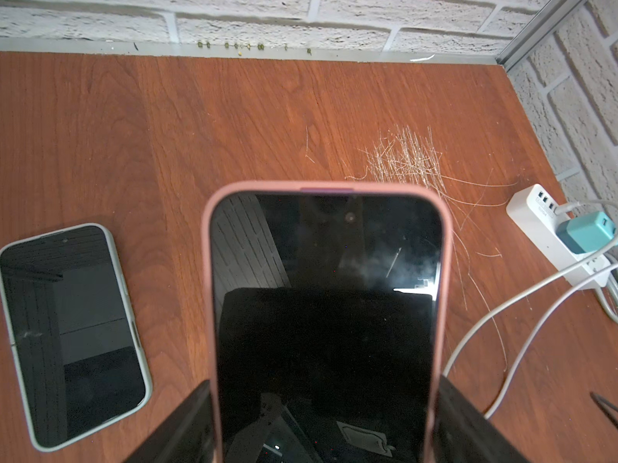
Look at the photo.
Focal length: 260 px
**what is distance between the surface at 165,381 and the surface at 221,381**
Somewhere around 18.5 cm.

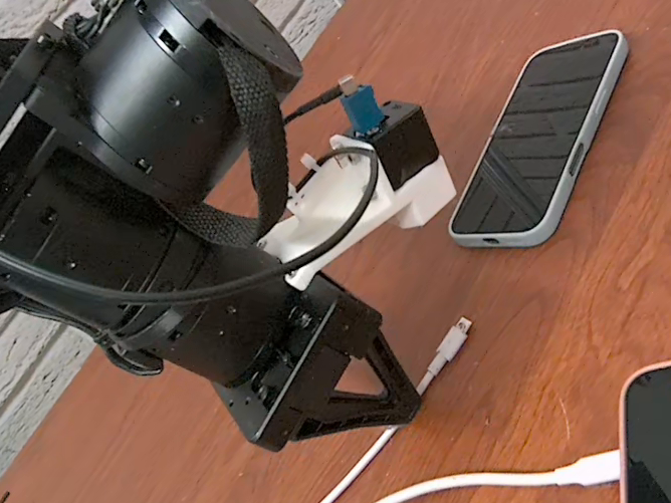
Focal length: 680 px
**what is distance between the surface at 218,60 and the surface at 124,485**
Somewhere around 38.5 cm.

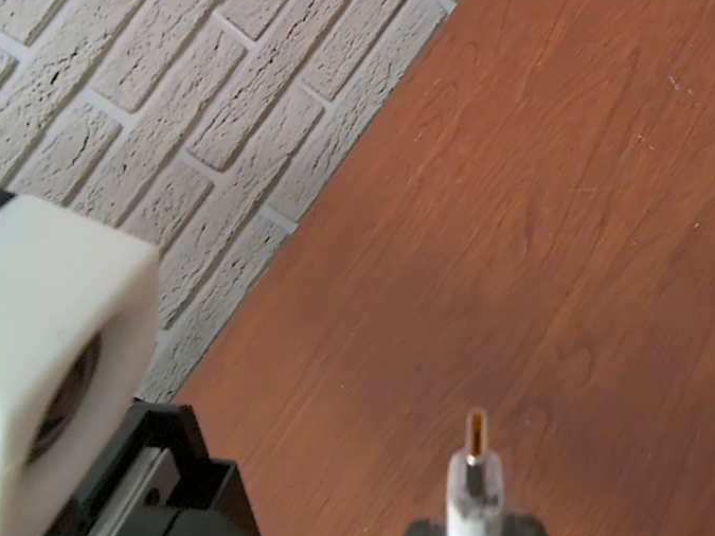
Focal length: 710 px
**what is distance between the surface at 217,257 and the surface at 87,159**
Somewhere around 14.4 cm.

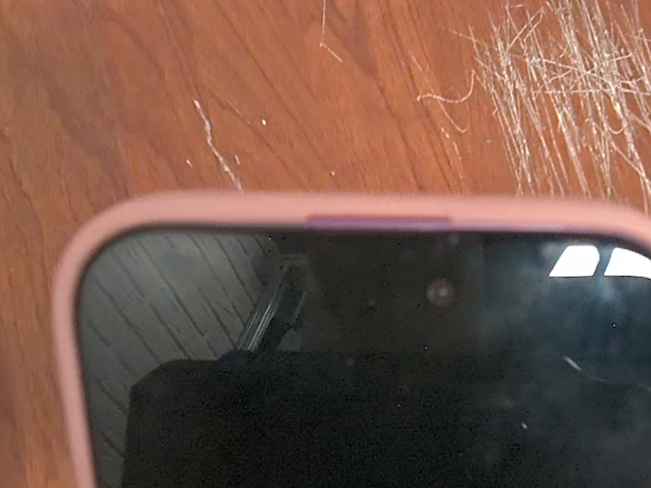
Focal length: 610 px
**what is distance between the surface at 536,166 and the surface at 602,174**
Somewhere around 3.9 cm.

